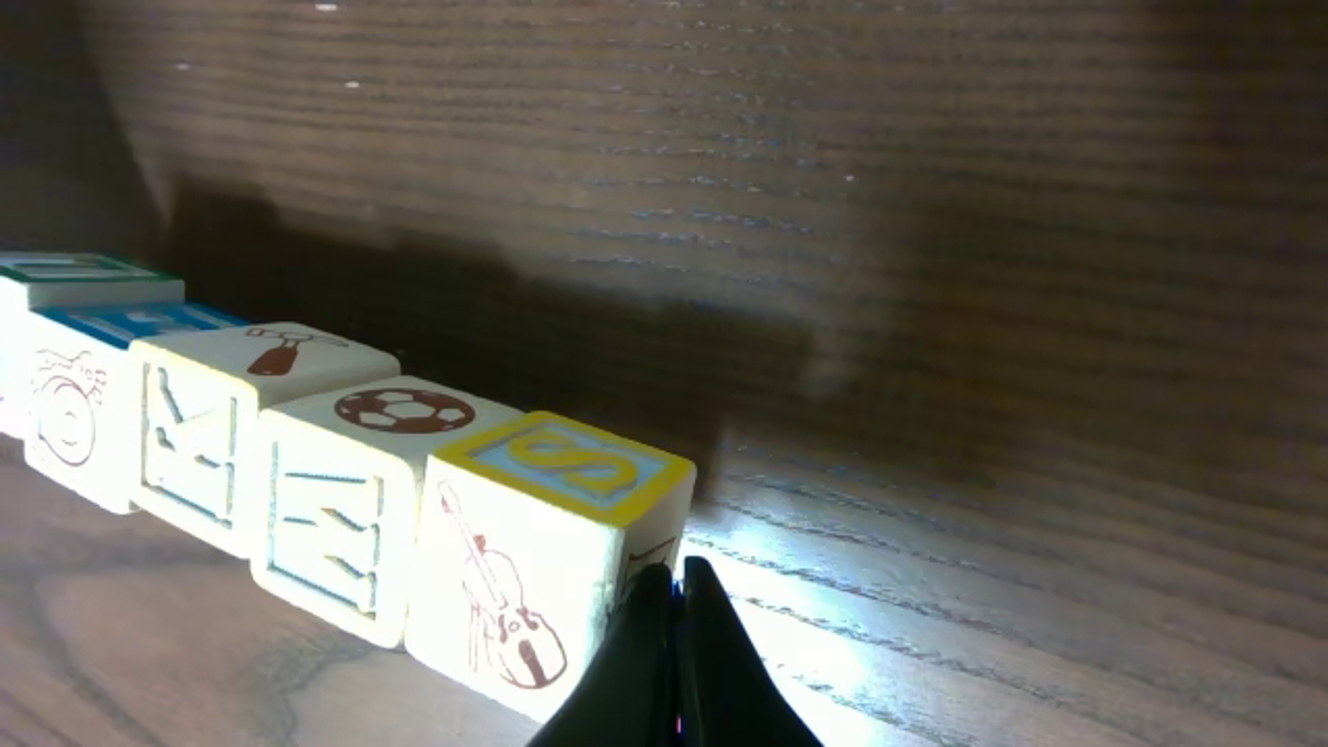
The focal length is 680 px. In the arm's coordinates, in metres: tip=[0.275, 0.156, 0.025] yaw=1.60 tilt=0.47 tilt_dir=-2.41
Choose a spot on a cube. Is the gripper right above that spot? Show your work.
Cube: pixel (555, 501)
Spot straight below the gripper: (716, 540)
Gap right in the image: about -0.008 m
Gap up in the image: about 0.020 m
Image right, in the arm's axes = (cos(yaw), sin(yaw)) = (cos(1.60), sin(1.60)) = (-0.029, 1.000)
Image up, in the arm's axes = (-sin(yaw), cos(yaw)) = (-1.000, -0.029)
Move = gap right * image right + gap up * image up = -0.008 * (-0.029, 1.000) + 0.020 * (-1.000, -0.029) = (-0.020, -0.009) m
Goal = tip + move = (0.275, 0.156) + (-0.020, -0.009) = (0.255, 0.147) m
Length of the move = sqrt((-0.020)^2 + (-0.009)^2) = 0.022 m
Lined up (within 0.02 m)? 0.022 >= 0.02, so no
